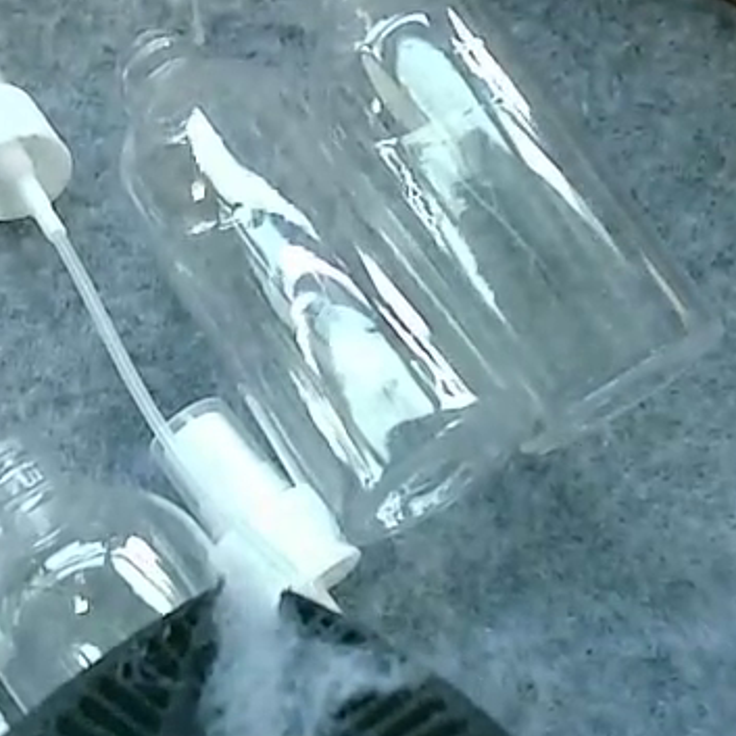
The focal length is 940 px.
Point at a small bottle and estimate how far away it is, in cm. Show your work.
Position in the image: (384, 407)
Opposite edges: (208, 334), (366, 216)
Size in pixels = sqrt((366 - 208)**2 + (334 - 216)**2) = 197 px
Real size ~ 4.4 cm
Distance from the camera = focal length * real size / size in pixels = 940 * 4.4 / 197 = 21.0 cm
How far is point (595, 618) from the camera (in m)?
0.18
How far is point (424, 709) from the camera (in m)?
0.11
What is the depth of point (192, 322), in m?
0.20
